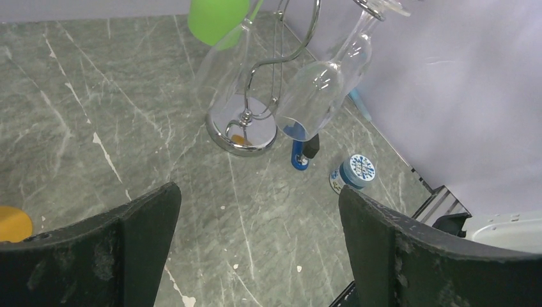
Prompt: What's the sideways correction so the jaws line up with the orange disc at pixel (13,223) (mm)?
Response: left 311

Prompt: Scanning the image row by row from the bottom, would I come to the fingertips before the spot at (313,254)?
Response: no

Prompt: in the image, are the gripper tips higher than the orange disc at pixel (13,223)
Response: yes

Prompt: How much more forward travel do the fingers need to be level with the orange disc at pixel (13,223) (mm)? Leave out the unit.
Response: 63

